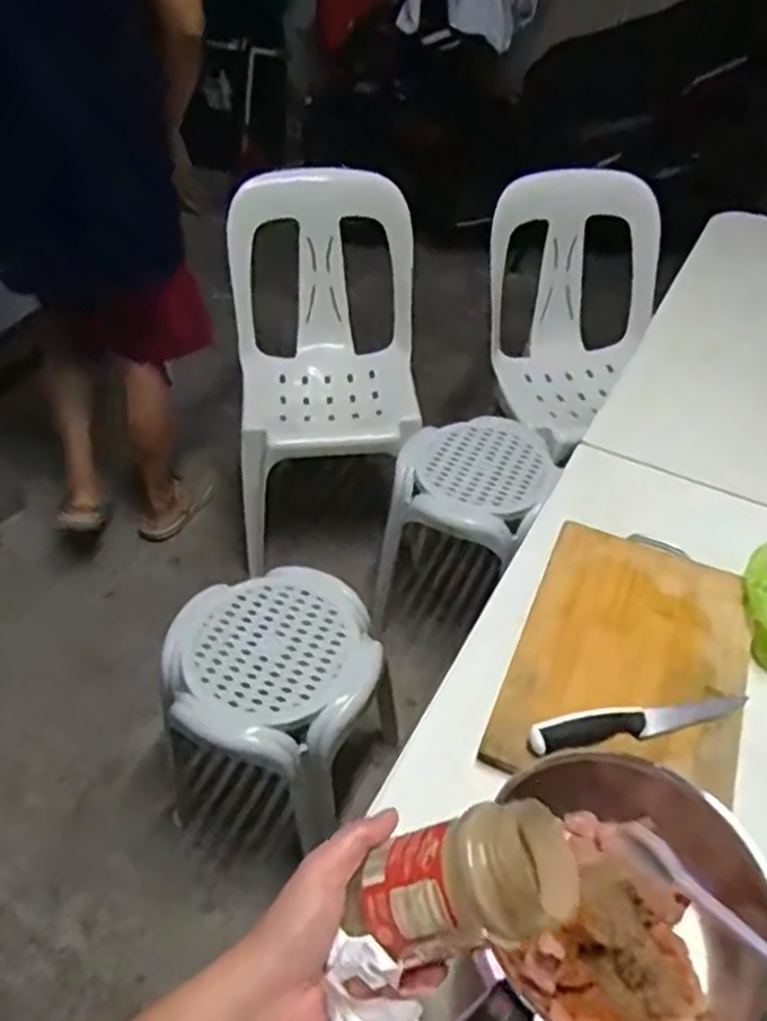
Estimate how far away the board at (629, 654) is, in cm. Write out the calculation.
Edge pixels: (497, 695), (742, 726)
Actual size ~ 24.8 cm
Size in pixels = sqrt((742 - 497)**2 + (726 - 695)**2) = 247 px
Focal length ~ 750 px
Distance = focal length * actual size / size in pixels = 750 * 24.8 / 247 = 75.3 cm
